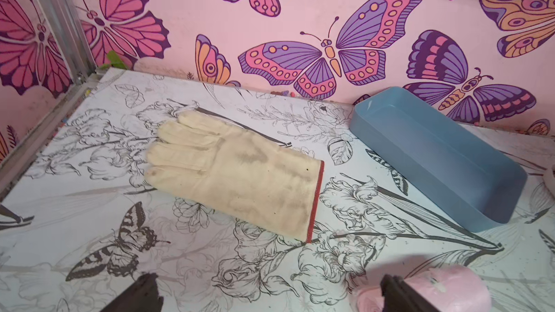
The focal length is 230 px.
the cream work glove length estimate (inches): 9.1
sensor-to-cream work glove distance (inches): 12.4
